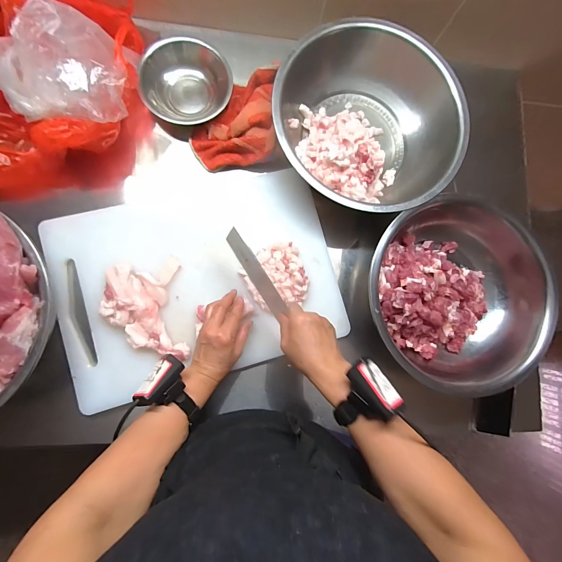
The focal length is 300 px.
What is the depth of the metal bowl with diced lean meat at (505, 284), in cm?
55.9
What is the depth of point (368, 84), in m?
0.51
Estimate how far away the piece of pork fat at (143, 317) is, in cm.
49.8
